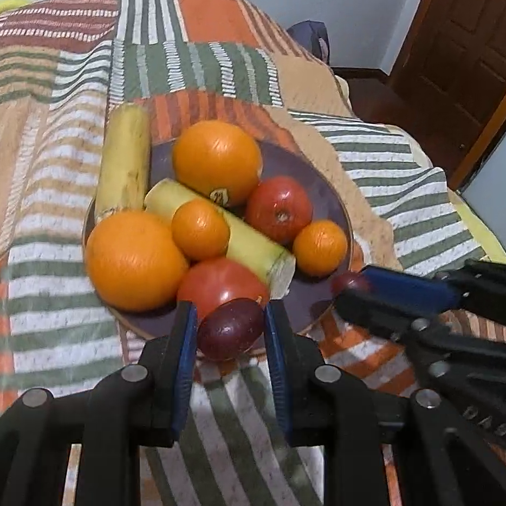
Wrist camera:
Would a computed width ratio of the large orange located at 134,261 over the small dark red fruit located at 230,330 below one be a mistake? yes
If someone meant to list the small dark red fruit located at 230,330 and the large orange located at 134,261 from right to left but mistakenly went left to right, which would they name first, the small dark red fruit located at 230,330 or the large orange located at 134,261? the large orange
If a robot planned a grasp for the small dark red fruit located at 230,330 assuming it was the size of the large orange located at 134,261, would it overestimate or underestimate the object's width? overestimate
If you walked around to the far side and faced the camera, would the small dark red fruit located at 230,330 be on your right or left relative to the large orange located at 134,261? left
